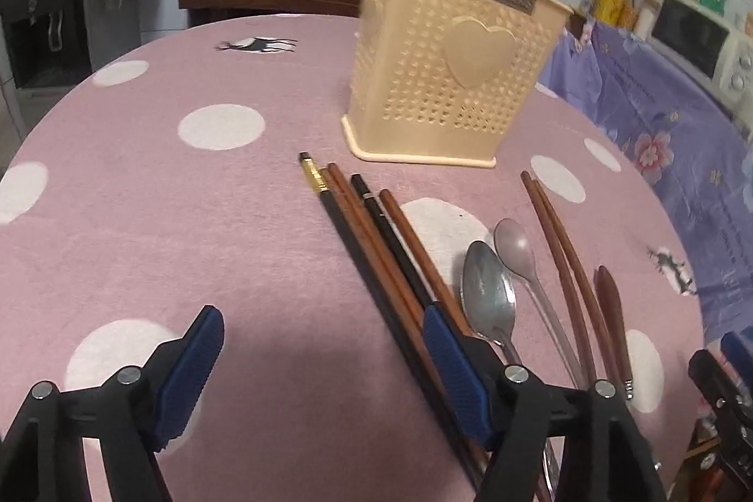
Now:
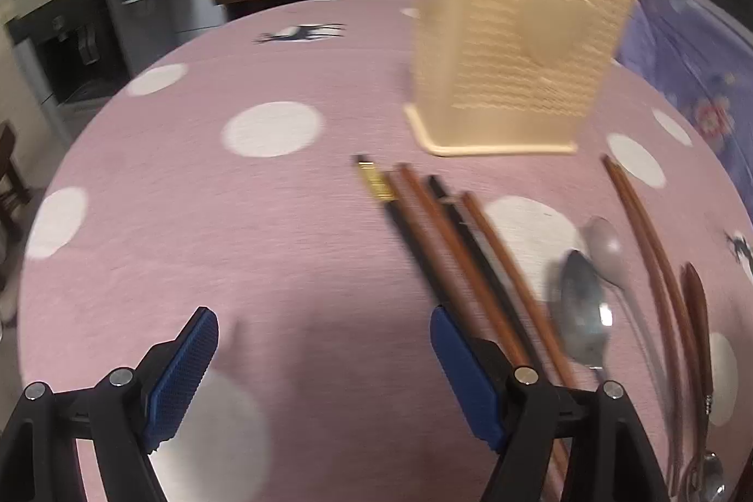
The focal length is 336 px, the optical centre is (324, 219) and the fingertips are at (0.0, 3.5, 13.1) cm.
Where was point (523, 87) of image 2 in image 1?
[446, 105]
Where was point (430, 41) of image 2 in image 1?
[366, 60]
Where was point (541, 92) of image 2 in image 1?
[463, 111]
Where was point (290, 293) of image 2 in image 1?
[225, 261]
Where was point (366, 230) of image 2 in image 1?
[294, 215]
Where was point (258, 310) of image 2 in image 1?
[197, 274]
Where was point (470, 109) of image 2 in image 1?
[396, 122]
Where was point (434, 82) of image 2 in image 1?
[365, 96]
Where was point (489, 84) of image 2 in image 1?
[415, 101]
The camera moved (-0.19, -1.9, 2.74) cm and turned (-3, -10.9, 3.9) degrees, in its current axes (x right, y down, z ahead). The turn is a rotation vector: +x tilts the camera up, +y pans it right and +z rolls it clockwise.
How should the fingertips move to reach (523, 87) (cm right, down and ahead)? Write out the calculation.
Same point in image 1: (446, 105)
Lens distortion: too large to triangulate
Depth ≈ 16.2 cm
Right of the camera ≈ 11.8 cm
Down from the camera ≈ -7.9 cm
Offset = (right, down, depth) - fingertips = (11.8, -7.9, 16.2) - (0.0, 3.5, 13.1) = (11.8, -11.4, 3.1) cm
Between the fingers? no
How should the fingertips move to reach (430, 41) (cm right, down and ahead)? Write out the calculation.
Same point in image 1: (366, 60)
Lens distortion: too large to triangulate
Depth ≈ 16.8 cm
Right of the camera ≈ 6.2 cm
Down from the camera ≈ -10.4 cm
Offset = (right, down, depth) - fingertips = (6.2, -10.4, 16.8) - (0.0, 3.5, 13.1) = (6.2, -13.9, 3.7) cm
Between the fingers? no
